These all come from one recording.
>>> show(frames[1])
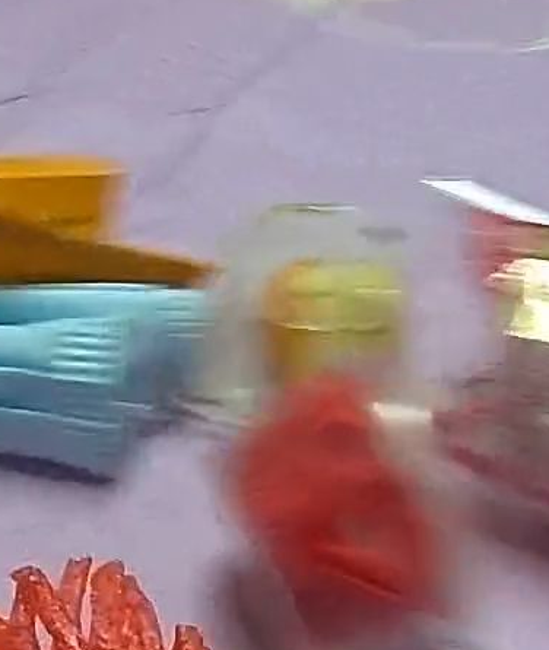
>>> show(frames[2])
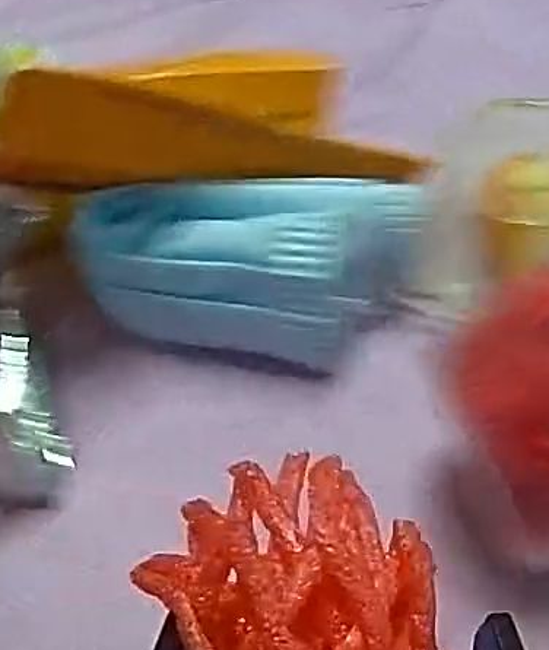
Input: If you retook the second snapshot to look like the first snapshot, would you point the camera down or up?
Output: up
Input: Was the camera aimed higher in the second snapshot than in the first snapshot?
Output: no
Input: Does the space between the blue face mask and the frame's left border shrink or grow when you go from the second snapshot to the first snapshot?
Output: shrink
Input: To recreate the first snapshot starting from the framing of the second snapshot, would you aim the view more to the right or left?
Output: right
